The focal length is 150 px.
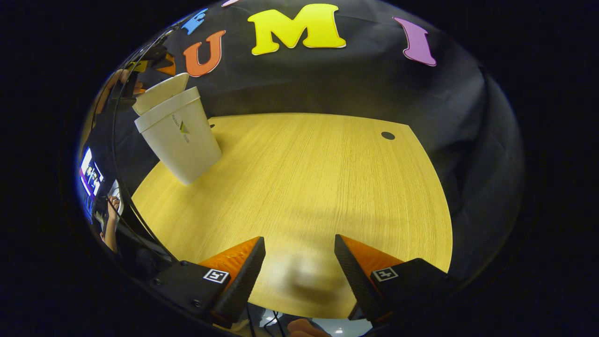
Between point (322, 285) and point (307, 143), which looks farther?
point (307, 143)

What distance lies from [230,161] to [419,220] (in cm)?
54.7

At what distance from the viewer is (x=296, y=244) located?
0.812 ft

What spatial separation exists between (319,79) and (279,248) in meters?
0.591

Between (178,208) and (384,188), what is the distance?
1.828 feet

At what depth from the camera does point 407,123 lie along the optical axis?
488 mm

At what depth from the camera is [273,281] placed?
0.639ft

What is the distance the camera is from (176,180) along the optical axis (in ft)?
1.301

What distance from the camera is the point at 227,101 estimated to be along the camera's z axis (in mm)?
595

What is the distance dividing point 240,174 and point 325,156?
0.785ft

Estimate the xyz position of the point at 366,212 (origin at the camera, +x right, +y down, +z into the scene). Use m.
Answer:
(0.136, 0.092, 0.276)

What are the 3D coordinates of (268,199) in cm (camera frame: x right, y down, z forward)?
(-7.1, 6.7, 32.2)

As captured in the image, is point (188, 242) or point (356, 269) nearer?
point (356, 269)

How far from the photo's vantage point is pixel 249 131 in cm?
54.6

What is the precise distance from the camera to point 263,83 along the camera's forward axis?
0.490 metres

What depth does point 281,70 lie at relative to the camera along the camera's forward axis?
16.92 inches

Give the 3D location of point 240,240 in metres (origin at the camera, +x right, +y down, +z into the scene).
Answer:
(-0.120, 0.154, 0.255)

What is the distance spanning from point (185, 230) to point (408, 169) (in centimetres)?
62.5

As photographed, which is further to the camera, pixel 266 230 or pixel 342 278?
pixel 266 230

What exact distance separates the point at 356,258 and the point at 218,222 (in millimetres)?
302

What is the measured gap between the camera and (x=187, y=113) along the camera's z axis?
0.272 meters

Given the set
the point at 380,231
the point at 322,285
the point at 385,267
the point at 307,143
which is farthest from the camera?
the point at 307,143

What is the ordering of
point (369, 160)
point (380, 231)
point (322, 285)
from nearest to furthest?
point (322, 285)
point (380, 231)
point (369, 160)
